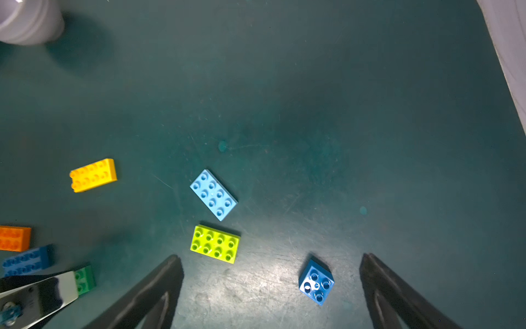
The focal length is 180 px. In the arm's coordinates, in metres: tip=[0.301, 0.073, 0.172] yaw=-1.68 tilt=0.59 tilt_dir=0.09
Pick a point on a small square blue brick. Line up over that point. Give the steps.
Small square blue brick: pixel (316, 282)
Spot straight below the gripper: (280, 216)
Error right in the image ≈ 0.045 m
Error up in the image ≈ -0.074 m
Image right, in the arm's axes = (cos(yaw), sin(yaw)) = (cos(-1.68), sin(-1.68)) = (-0.109, -0.994)
Image up, in the arm's axes = (-sin(yaw), cos(yaw)) = (0.994, -0.109)
Move = error right × image right + error up × image up = 0.045 × (-0.109, -0.994) + (-0.074) × (0.994, -0.109) = (-0.078, -0.037) m
Goal = tip + move = (0.301, 0.073) + (-0.078, -0.037) = (0.223, 0.036) m
Length of the move = √((-0.078)² + (-0.037)²) = 0.086 m
Already lined up (within 0.02 m)? 0.086 ≥ 0.02, so no
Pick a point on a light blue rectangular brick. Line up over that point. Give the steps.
Light blue rectangular brick: pixel (214, 193)
Spot straight below the gripper: (280, 216)
Error right in the image ≈ -0.095 m
Error up in the image ≈ 0.028 m
Image right, in the arm's axes = (cos(yaw), sin(yaw)) = (cos(-1.68), sin(-1.68)) = (-0.109, -0.994)
Image up, in the arm's axes = (-sin(yaw), cos(yaw)) = (0.994, -0.109)
Move = error right × image right + error up × image up = -0.095 × (-0.109, -0.994) + 0.028 × (0.994, -0.109) = (0.038, 0.091) m
Goal = tip + move = (0.301, 0.073) + (0.038, 0.091) = (0.339, 0.164) m
Length of the move = √(0.038² + 0.091²) = 0.099 m
Already lined up (within 0.02 m)? 0.099 ≥ 0.02, so no
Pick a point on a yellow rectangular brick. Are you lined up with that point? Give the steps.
Yellow rectangular brick: pixel (93, 175)
Spot straight below the gripper: (280, 216)
Error right in the image ≈ -0.294 m
Error up in the image ≈ 0.051 m
Image right, in the arm's axes = (cos(yaw), sin(yaw)) = (cos(-1.68), sin(-1.68)) = (-0.109, -0.994)
Image up, in the arm's axes = (-sin(yaw), cos(yaw)) = (0.994, -0.109)
Move = error right × image right + error up × image up = -0.294 × (-0.109, -0.994) + 0.051 × (0.994, -0.109) = (0.083, 0.287) m
Goal = tip + move = (0.301, 0.073) + (0.083, 0.287) = (0.384, 0.360) m
Length of the move = √(0.083² + 0.287²) = 0.299 m
Lined up (within 0.02 m)? 0.299 ≥ 0.02, so no
